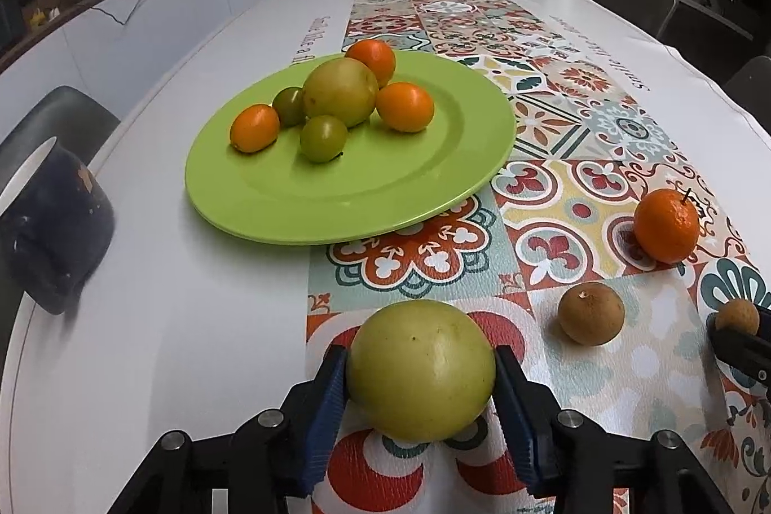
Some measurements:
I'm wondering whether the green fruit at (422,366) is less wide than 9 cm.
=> Yes.
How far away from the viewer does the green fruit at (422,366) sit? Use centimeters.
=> 9.1 cm.
